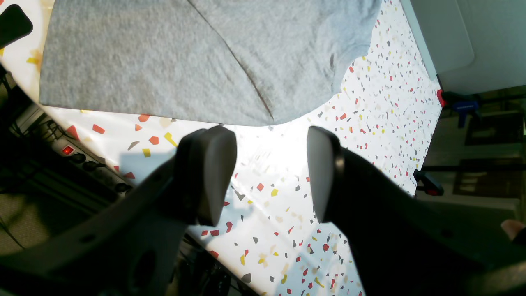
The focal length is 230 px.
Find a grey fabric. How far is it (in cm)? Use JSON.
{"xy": [232, 62], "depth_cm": 29.2}
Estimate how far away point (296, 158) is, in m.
0.36
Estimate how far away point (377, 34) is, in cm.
50.8
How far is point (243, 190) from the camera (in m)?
0.30
